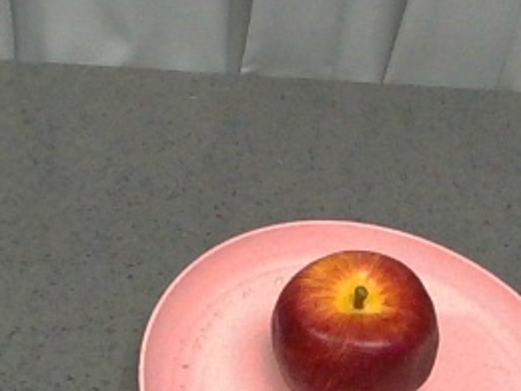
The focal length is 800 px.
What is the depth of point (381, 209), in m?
0.563
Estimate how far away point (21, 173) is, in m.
0.577
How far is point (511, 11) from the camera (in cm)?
66.0
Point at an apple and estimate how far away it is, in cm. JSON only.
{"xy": [353, 317], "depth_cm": 37.4}
